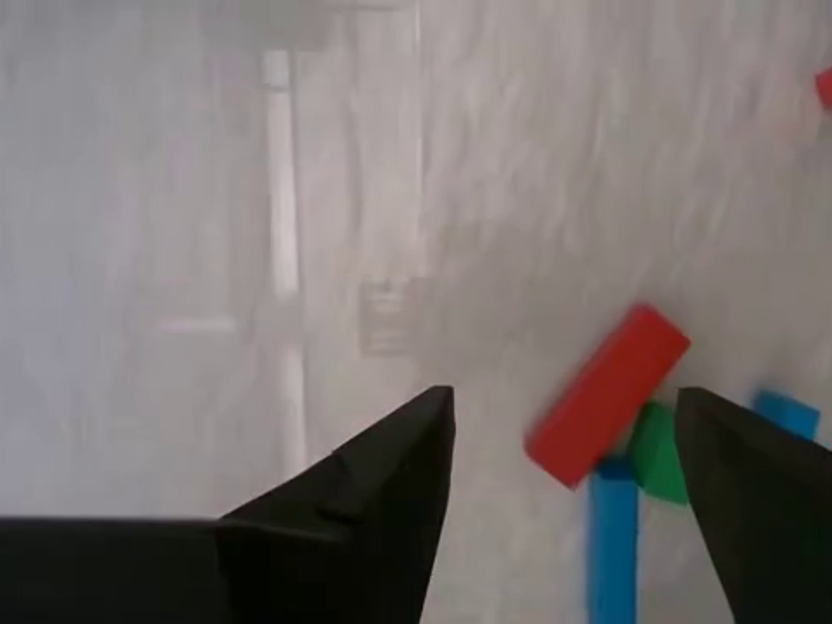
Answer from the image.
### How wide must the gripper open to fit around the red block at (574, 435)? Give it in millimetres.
About 27 millimetres, judging by the image.

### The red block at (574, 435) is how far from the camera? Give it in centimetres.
About 21.4 centimetres from the camera.

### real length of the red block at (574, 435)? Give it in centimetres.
I make the red block at (574, 435) about 7.3 centimetres.

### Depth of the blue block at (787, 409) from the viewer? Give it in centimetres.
21.8 centimetres from the camera.

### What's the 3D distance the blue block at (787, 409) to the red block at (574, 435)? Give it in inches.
roughly 3.3 inches

